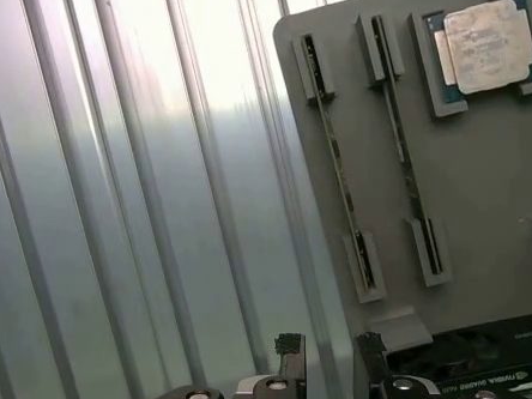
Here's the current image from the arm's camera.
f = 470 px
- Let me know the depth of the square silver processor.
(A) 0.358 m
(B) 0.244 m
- B
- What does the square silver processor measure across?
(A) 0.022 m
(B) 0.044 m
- B
